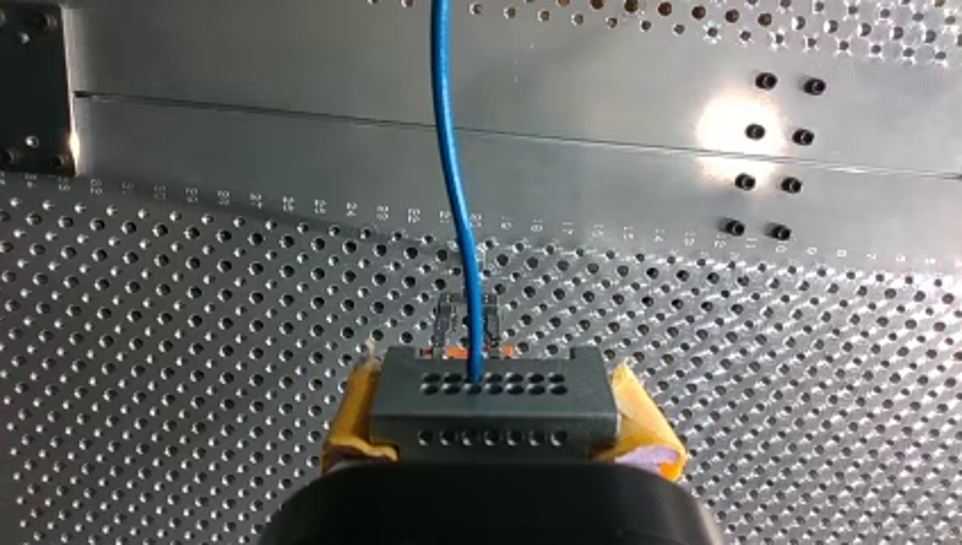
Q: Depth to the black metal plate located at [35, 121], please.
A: 413 mm
